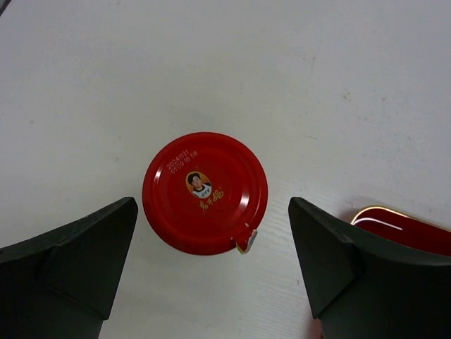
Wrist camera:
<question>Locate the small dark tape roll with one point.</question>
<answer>not found</answer>
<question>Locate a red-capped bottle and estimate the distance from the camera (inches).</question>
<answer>(204,191), 5.4 inches</answer>
